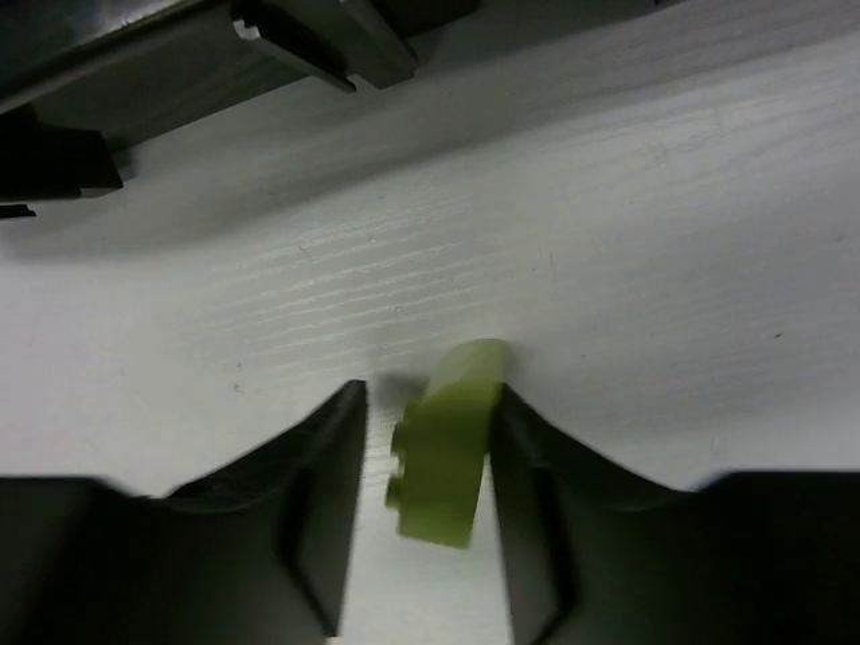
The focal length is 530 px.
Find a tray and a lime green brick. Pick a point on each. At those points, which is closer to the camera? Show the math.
Tray: pixel (161, 67), depth: about 9.5 cm
Lime green brick: pixel (444, 457), depth: about 12.4 cm
Compare the depths: 9.5 < 12.4
Answer: tray
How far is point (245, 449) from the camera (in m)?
0.170
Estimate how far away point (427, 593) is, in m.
0.174
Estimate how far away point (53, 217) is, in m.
0.159
